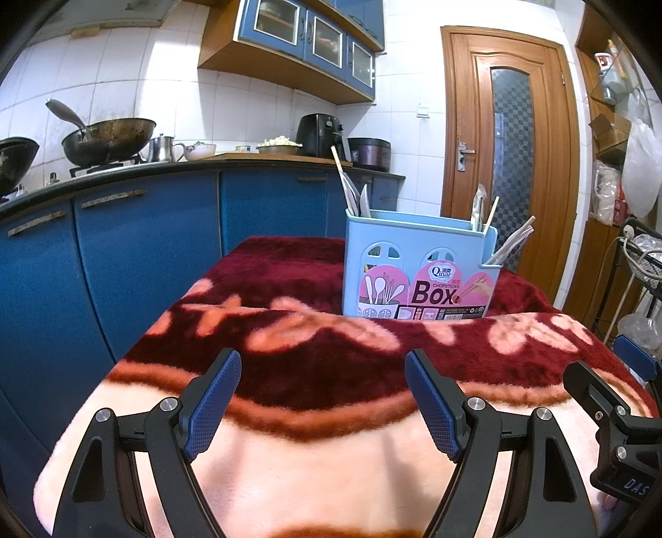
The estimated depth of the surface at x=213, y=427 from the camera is 8 centimetres.
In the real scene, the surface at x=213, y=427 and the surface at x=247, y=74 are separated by 144 centimetres, point to point.
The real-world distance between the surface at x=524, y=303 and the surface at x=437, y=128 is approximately 139 centimetres.
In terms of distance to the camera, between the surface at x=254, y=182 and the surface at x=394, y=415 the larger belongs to the surface at x=254, y=182.
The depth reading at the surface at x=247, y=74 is 92 centimetres.
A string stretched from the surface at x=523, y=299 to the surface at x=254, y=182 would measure 71 centimetres.
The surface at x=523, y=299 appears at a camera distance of 33 centimetres.
